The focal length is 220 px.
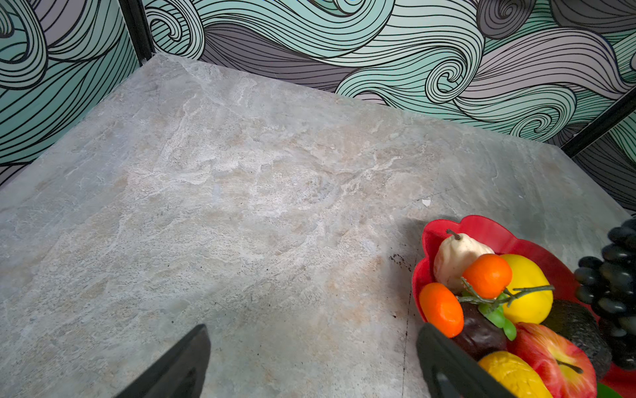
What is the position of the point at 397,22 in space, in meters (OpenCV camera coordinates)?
(0.184, -0.375, 0.491)

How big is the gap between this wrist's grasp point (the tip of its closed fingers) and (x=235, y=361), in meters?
0.152

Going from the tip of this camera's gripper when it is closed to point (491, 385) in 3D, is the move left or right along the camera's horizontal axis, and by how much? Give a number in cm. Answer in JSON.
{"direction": "right", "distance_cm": 5.0}

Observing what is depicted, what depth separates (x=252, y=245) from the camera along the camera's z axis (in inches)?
10.72

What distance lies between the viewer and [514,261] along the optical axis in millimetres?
271

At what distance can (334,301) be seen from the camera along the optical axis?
25.3 centimetres

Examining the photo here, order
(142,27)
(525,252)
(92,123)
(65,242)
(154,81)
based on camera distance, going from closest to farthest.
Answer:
(65,242), (525,252), (92,123), (154,81), (142,27)

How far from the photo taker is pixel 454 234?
0.781 ft

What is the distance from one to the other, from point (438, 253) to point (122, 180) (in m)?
0.401

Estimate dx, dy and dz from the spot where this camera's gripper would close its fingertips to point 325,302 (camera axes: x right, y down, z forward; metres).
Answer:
(0.015, 0.052, 0.156)

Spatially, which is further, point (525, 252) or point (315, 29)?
point (315, 29)

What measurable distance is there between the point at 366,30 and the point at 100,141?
53.9 centimetres

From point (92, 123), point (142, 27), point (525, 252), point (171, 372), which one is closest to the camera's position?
point (171, 372)

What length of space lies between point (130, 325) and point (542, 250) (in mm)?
490

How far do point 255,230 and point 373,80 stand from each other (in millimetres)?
492

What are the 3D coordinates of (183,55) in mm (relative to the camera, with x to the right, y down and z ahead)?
(-309, -332, 532)

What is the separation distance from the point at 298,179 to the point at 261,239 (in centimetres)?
11.6

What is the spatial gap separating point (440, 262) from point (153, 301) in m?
0.305

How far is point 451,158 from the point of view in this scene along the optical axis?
1.635 feet

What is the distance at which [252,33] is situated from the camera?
502 millimetres

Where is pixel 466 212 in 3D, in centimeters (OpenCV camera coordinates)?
(27.2, 1.4, 39.7)

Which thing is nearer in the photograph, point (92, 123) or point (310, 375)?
point (310, 375)

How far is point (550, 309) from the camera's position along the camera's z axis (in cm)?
24.8

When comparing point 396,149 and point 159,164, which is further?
point 396,149

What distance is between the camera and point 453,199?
0.413 meters

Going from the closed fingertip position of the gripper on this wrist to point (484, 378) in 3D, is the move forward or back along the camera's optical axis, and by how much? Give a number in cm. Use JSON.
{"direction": "back", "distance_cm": 3.0}

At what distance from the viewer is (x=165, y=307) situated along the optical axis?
0.705 feet
